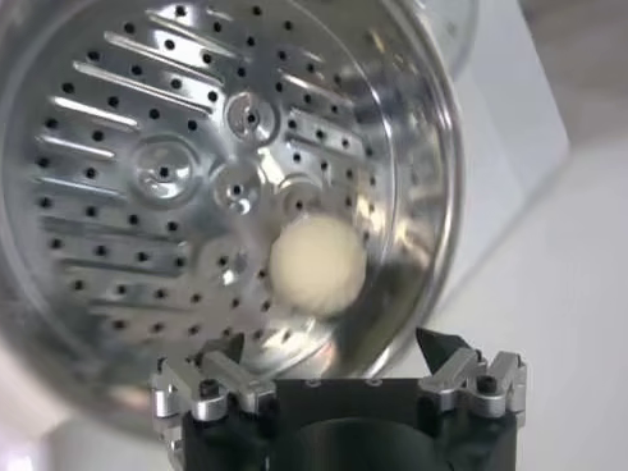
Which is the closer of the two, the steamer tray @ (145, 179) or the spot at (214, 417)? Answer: spot at (214, 417)
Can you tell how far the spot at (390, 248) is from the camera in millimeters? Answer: 348
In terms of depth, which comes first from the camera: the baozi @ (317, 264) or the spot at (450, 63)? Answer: baozi @ (317, 264)
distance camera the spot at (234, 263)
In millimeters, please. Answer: 309
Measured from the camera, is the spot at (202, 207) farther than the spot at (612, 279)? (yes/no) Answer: No
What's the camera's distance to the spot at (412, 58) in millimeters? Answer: 298
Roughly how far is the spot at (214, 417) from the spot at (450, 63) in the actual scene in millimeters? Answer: 581
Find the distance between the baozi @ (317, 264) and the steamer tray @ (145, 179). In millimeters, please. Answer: 127
